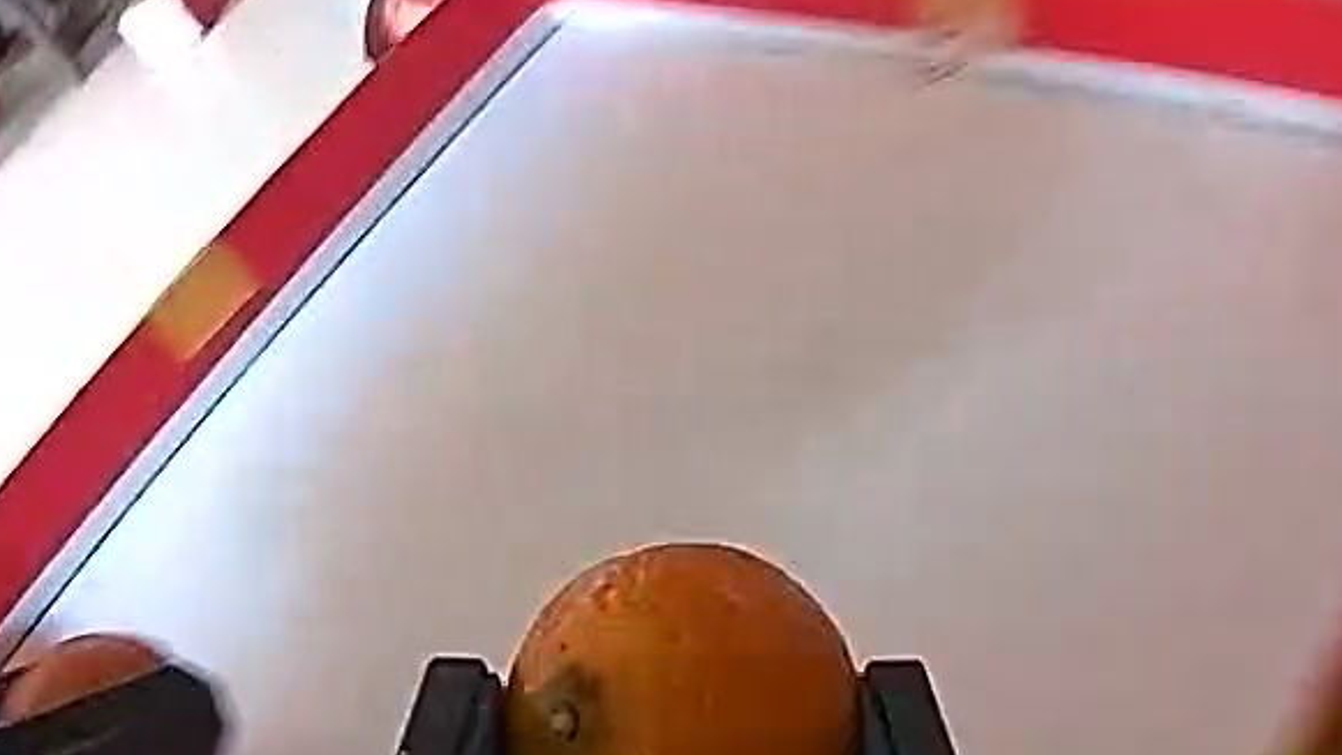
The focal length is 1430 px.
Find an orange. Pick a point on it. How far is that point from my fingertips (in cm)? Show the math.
Where the fingertips would meet: at (687, 722), depth ≈ 12.9 cm
Orange: at (684, 691), depth ≈ 10.3 cm
Ahead = object depth - fingertip depth = 10.3 - 12.9 = -2.6 cm
Right of the fingertips ≈ 0.0 cm
Down from the fingertips ≈ -1.0 cm
Distance = sqrt(ahead^2 + right^2 + down^2) = sqrt((-2.6)^2 + 0.0^2 + (-1.0)^2) = 2.8 cm
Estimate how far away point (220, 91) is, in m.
2.736
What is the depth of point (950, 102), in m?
0.260
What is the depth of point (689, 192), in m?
0.277
